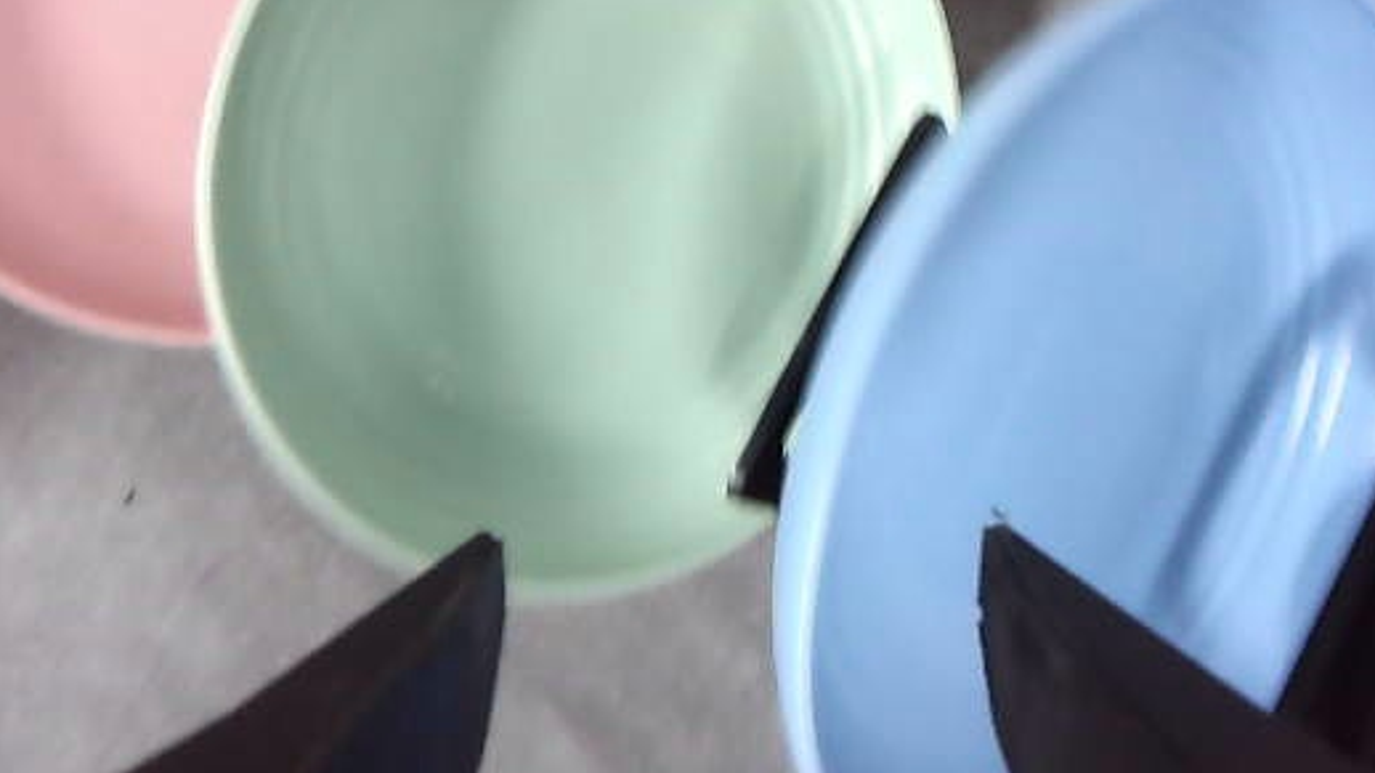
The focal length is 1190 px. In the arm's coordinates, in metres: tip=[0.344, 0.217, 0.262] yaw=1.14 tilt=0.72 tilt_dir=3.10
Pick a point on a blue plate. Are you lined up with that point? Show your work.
Blue plate: at (1134, 312)
Where the gripper would land if lowered vertically: (923, 603)
Gap right in the image ≈ 0.042 m
Gap up in the image ≈ 0.061 m
Image right, in the arm's axes = (cos(yaw), sin(yaw)) = (cos(1.14), sin(1.14)) = (0.418, 0.909)
Image up, in the arm's axes = (-sin(yaw), cos(yaw)) = (-0.909, 0.418)
Move = gap right · image right + gap up · image up = 0.042 · (0.418, 0.909) + 0.061 · (-0.909, 0.418) = (-0.038, 0.064) m
Target = tip + move = (0.344, 0.217) + (-0.038, 0.064) = (0.306, 0.281) m
Distance to move = √((-0.038)² + 0.064²) = 0.074 m
Lined up (within 0.02 m)? 0.074 ≥ 0.02, so no
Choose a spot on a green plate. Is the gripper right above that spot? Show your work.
Green plate: at (582, 67)
Where the gripper would land if lowered vertically: (923, 603)
Gap right in the image ≈ -0.082 m
Gap up in the image ≈ 0.128 m
Image right, in the arm's axes = (cos(yaw), sin(yaw)) = (cos(1.14), sin(1.14)) = (0.418, 0.909)
Image up, in the arm's axes = (-sin(yaw), cos(yaw)) = (-0.909, 0.418)
Move = gap right · image right + gap up · image up = -0.082 · (0.418, 0.909) + 0.128 · (-0.909, 0.418) = (-0.151, -0.021) m
Target = tip + move = (0.344, 0.217) + (-0.151, -0.021) = (0.193, 0.196) m
Distance to move = √((-0.151)² + (-0.021)²) = 0.152 m
Lined up (within 0.02 m)? 0.152 ≥ 0.02, so no
